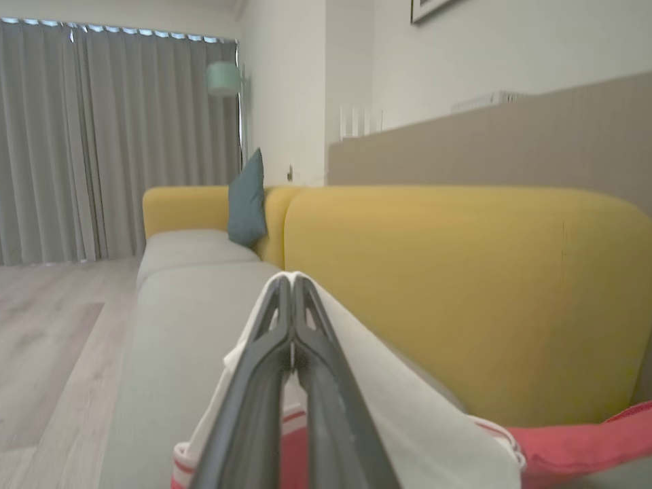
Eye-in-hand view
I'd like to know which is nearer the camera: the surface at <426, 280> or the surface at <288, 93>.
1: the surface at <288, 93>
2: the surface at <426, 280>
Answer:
2
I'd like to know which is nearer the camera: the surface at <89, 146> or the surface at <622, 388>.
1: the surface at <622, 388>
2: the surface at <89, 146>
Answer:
1
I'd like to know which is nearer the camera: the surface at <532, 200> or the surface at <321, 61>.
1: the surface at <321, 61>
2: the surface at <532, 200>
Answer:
2
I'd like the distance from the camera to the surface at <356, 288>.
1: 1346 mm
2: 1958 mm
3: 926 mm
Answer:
3
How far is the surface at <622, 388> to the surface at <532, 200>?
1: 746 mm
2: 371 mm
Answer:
2
